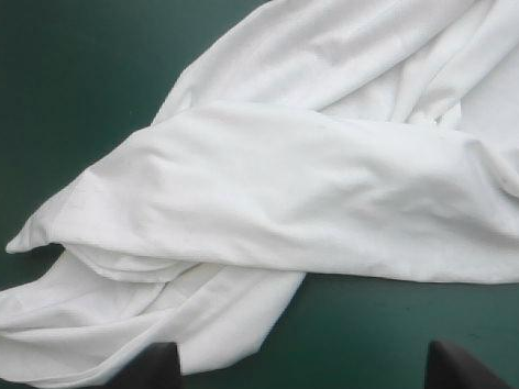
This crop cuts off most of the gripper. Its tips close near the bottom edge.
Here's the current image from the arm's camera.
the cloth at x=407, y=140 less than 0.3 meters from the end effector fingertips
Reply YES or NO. YES.
